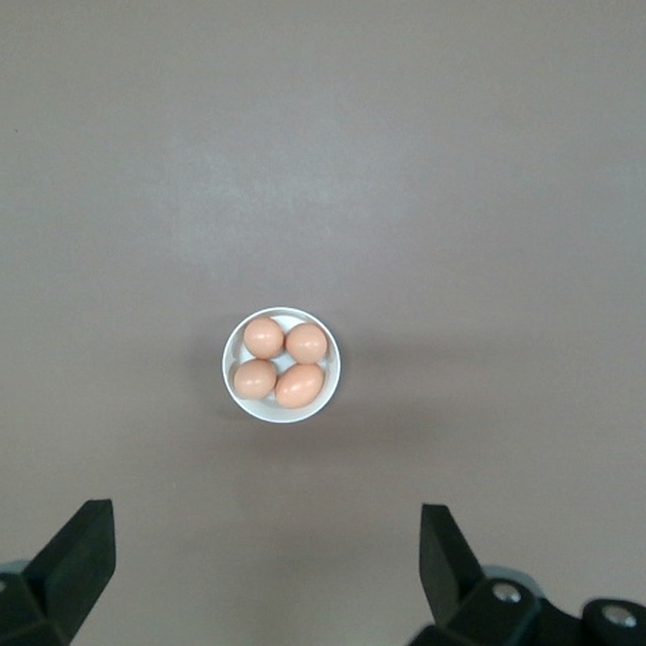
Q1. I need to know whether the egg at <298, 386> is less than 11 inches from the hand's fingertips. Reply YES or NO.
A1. NO

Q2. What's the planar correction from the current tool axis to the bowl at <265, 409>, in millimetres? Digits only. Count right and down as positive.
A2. -27, 71

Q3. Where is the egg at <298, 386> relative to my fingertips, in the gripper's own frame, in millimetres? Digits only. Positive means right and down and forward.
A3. 6, 45, 360

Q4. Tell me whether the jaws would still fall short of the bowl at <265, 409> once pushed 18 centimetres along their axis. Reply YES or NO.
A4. YES

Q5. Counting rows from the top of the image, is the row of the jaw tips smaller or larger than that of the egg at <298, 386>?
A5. larger

